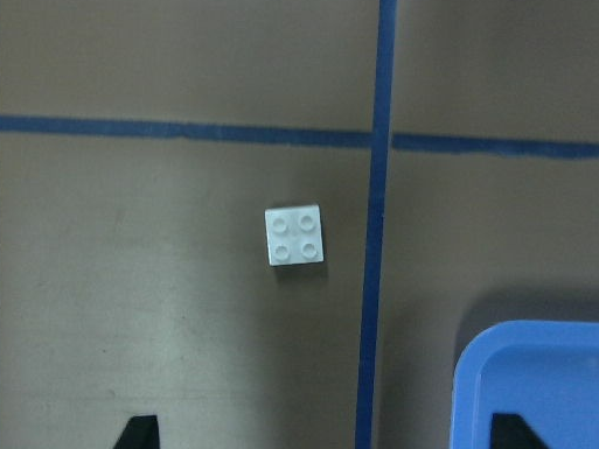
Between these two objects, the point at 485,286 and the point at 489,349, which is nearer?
the point at 489,349

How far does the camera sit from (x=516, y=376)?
0.338 meters

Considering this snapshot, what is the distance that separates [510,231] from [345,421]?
16.0 cm

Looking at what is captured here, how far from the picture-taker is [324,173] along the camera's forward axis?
338mm

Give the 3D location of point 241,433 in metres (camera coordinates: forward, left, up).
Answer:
(0.348, 0.038, -0.135)

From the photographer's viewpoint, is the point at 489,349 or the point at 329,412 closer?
the point at 489,349

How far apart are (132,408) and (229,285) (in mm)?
102

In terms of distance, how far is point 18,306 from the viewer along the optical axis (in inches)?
13.37

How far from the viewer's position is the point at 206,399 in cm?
34.5

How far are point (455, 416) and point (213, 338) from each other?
0.506ft

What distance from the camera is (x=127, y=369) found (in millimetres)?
343

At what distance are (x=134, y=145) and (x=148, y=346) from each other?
0.128m

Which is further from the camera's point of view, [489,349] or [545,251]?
[545,251]

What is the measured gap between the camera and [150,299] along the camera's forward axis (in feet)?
1.117

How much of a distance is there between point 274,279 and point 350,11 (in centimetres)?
17.2

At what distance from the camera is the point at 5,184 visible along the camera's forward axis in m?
0.335

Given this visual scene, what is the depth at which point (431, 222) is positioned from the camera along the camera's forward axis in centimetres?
34.0

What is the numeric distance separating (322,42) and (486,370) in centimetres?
22.6

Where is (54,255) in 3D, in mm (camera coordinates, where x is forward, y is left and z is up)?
(338, 155, -20)

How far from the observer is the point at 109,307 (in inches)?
13.40

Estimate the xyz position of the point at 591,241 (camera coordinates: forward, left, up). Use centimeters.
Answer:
(34.3, -18.2, -1.1)
